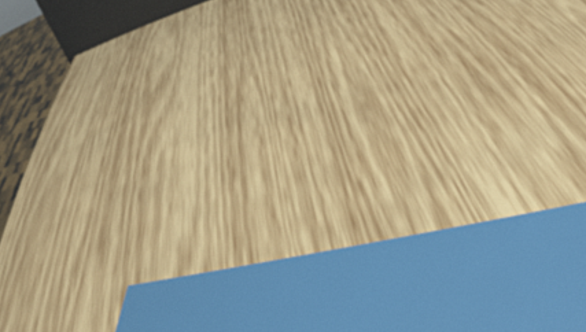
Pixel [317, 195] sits 37.7 centimeters from the camera.
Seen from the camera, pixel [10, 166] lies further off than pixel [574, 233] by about 206.1 centimeters.
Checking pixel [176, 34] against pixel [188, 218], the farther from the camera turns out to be pixel [176, 34].
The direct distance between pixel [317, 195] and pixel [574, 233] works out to 16.5 centimeters.
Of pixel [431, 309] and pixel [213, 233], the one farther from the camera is pixel [213, 233].
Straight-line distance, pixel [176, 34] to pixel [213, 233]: 38.1 centimeters.
